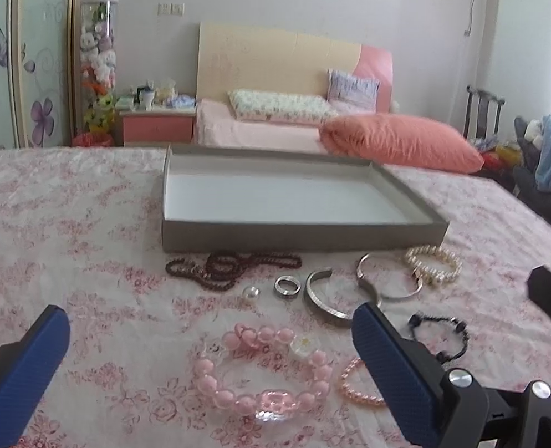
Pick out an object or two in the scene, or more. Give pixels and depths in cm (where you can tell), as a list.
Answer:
- small pearl (250, 293): 26.4 cm
- bedside table (156, 124): 191.9 cm
- chunky pink bead bracelet (259, 373)
- silver ring (286, 286)
- empty grey tray (303, 235): 32.4 cm
- dark red bead string (231, 266)

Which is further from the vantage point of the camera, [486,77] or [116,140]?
[486,77]

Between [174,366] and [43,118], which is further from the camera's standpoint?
[43,118]

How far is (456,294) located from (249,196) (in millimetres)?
271

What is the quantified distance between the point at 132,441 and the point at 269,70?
7.748 ft

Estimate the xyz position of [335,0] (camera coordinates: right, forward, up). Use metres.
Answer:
(0.521, 2.108, 1.626)

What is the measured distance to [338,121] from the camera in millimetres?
1585

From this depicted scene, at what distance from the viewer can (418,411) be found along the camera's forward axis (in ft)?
0.230

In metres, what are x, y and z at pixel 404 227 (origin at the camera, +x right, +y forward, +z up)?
(0.142, 0.354, -0.004)

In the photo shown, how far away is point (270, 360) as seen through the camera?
0.221 metres

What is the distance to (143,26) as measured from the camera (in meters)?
1.880

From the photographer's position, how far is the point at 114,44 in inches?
73.88

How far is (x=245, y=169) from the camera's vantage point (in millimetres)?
490

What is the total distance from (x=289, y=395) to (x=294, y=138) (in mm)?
1648

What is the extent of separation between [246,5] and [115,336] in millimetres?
2379

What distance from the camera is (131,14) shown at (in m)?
1.808

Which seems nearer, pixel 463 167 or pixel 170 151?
pixel 170 151

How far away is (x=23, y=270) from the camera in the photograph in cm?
23.4
